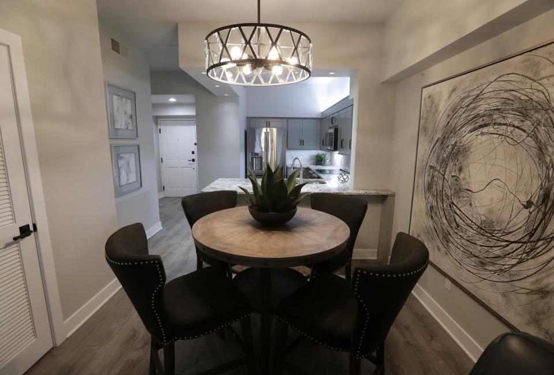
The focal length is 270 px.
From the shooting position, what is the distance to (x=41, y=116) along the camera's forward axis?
1.78 metres

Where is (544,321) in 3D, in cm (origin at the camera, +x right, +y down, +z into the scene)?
(133, 67, 134)

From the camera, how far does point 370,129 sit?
10.2 feet

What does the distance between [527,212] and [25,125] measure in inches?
114

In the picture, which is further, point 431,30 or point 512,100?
point 431,30

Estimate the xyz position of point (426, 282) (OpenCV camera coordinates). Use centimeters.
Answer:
(134, 85, 242)

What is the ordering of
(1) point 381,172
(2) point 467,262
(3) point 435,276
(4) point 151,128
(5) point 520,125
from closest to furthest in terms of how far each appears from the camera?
(5) point 520,125, (2) point 467,262, (3) point 435,276, (1) point 381,172, (4) point 151,128

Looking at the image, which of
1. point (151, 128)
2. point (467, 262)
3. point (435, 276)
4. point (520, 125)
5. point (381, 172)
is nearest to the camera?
point (520, 125)

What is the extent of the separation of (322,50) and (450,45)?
4.63 ft

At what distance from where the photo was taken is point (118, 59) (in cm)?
326

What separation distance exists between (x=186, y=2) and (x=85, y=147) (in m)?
1.60

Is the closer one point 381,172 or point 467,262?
point 467,262

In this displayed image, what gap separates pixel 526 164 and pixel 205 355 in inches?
88.3

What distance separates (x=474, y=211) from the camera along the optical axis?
1.78 meters

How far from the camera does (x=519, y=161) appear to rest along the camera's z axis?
4.83ft

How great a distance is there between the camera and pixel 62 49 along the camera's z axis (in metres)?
1.95

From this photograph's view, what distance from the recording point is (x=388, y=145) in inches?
123

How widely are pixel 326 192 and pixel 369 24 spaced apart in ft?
6.26

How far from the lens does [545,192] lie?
134cm

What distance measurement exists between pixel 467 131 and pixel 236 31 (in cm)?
243

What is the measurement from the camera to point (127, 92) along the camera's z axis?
3.42 meters

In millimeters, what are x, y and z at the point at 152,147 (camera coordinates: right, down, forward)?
(-1901, -610, 4125)

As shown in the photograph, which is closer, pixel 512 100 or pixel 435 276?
pixel 512 100
